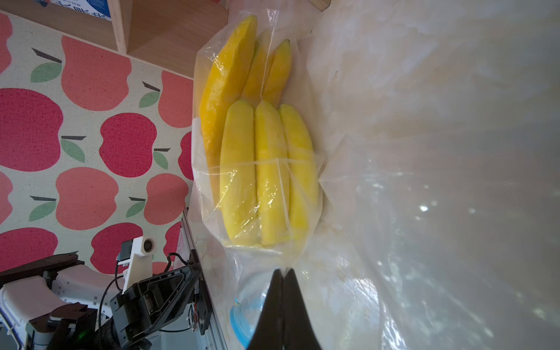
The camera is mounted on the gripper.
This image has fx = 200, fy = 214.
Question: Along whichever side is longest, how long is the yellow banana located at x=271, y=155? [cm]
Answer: Approximately 13.5 cm.

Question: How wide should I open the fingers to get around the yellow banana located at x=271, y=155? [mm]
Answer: I'd put it at 30 mm.

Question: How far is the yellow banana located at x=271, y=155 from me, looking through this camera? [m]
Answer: Around 0.182 m.

